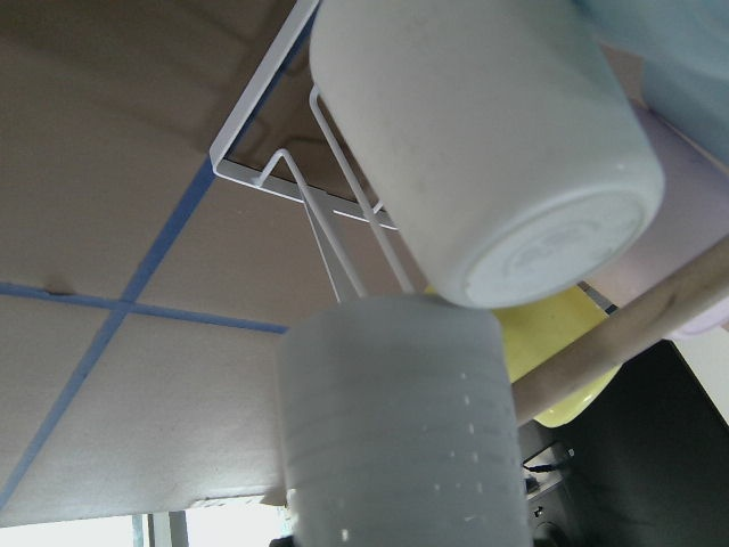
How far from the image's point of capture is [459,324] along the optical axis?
0.127 meters

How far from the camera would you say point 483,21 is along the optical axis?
0.115 meters

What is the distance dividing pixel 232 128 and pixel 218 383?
0.882 feet

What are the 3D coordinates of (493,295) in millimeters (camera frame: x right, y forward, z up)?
(31, 129, -6)

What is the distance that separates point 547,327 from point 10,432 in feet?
1.373

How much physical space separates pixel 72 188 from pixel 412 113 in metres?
0.209

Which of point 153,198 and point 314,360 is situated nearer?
point 314,360

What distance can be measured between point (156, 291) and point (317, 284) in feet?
0.358

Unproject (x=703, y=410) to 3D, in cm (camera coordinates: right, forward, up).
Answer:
(33.1, 51.5, -13.6)

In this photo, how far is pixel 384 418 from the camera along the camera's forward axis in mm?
116

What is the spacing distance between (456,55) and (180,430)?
477 millimetres

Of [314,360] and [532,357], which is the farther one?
[532,357]

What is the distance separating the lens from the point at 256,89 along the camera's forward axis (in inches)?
9.44

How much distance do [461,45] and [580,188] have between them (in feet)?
0.133

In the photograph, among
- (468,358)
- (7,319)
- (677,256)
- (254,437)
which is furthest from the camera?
(254,437)

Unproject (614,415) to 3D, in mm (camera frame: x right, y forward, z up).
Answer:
(281, 595, -162)

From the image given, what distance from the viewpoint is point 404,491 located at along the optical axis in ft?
0.367

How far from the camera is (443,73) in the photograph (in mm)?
115

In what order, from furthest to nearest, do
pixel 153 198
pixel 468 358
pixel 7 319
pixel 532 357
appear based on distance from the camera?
pixel 7 319 > pixel 153 198 > pixel 532 357 > pixel 468 358

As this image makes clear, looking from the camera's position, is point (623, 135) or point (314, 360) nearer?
point (623, 135)

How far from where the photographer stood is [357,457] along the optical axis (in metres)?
0.115

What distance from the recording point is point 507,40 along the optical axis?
112 mm

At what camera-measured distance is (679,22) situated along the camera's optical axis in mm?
93
